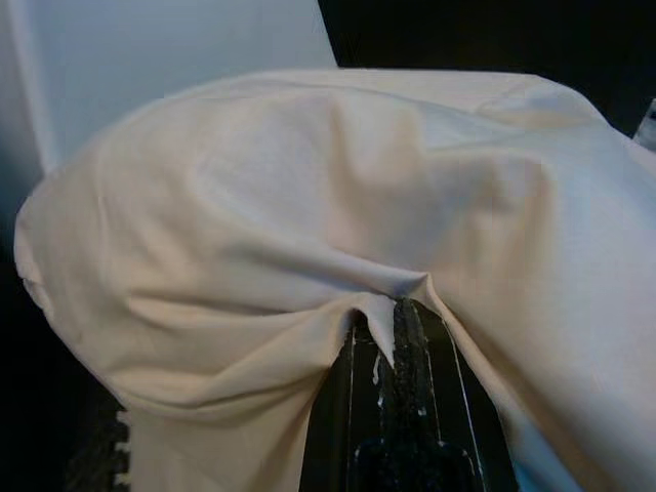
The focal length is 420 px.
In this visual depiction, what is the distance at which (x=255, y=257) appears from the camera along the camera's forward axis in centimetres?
10.7

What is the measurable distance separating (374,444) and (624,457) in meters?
0.041

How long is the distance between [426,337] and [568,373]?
2.6cm

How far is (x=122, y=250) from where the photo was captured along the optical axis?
0.126 meters

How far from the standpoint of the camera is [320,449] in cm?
6.9

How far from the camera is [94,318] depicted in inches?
5.38

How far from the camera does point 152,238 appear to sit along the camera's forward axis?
120 millimetres

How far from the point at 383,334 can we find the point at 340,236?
3.5 cm

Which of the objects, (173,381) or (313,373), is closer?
(313,373)

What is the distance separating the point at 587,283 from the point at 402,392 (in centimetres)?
4.1

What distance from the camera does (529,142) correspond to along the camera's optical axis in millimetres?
101

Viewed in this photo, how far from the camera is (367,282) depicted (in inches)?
4.14

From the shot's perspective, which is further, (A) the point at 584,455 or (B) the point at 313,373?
(B) the point at 313,373

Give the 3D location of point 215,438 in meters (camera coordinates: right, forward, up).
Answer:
(-0.033, 0.118, -0.054)

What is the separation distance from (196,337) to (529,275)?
85 millimetres

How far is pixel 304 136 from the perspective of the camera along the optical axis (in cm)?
12.0

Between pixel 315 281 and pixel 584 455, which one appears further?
pixel 315 281

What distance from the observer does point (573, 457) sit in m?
0.073

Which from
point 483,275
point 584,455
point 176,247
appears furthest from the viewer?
point 176,247

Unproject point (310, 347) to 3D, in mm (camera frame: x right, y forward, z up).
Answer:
(-5, 96, -24)

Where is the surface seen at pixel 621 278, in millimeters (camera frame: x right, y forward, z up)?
(56, 80, -6)

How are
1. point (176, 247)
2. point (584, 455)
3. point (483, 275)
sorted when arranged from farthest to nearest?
point (176, 247)
point (483, 275)
point (584, 455)
